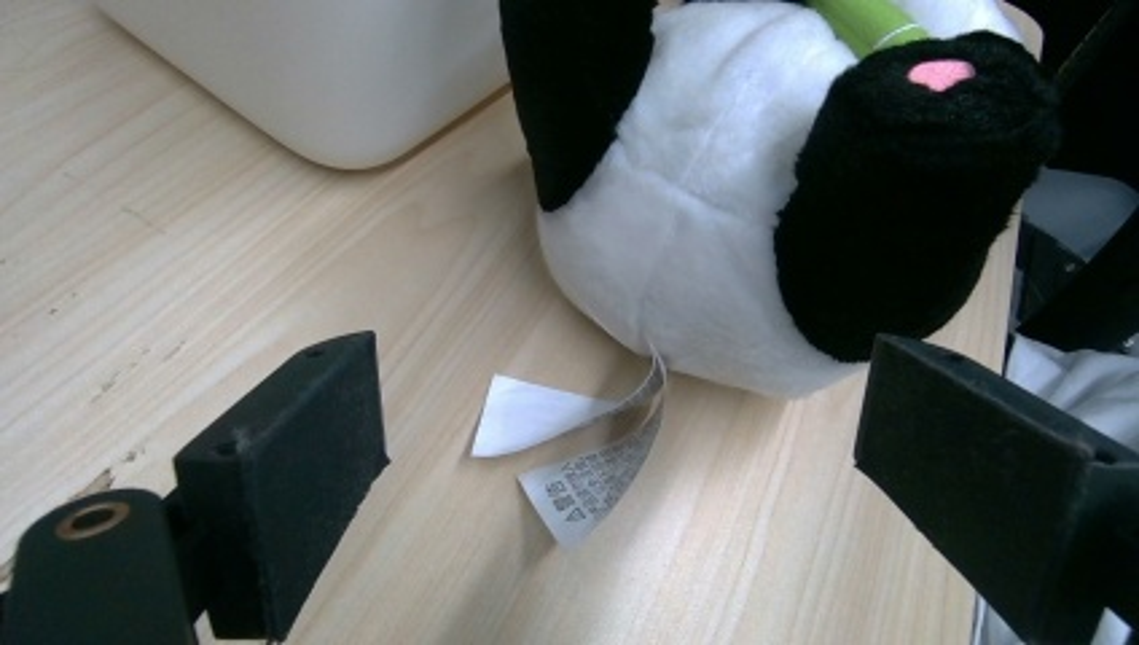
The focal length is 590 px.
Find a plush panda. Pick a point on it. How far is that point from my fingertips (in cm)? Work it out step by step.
Where the fingertips would meet: at (619, 361), depth ≈ 11.4 cm
Plush panda: at (788, 149), depth ≈ 15.2 cm
Forward = object depth - fingertip depth = 15.2 - 11.4 = 3.8 cm
Right of the fingertips ≈ 4.8 cm
Down from the fingertips ≈ -5.3 cm
Distance = sqrt(forward^2 + right^2 + down^2) = sqrt(3.8^2 + 4.8^2 + (-5.3)^2) = 8.1 cm
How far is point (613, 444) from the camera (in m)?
0.206
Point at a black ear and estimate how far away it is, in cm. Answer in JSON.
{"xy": [922, 157], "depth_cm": 11.5}
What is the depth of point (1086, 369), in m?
0.345
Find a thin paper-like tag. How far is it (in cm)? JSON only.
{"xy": [576, 490], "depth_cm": 19.3}
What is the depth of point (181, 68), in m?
0.237
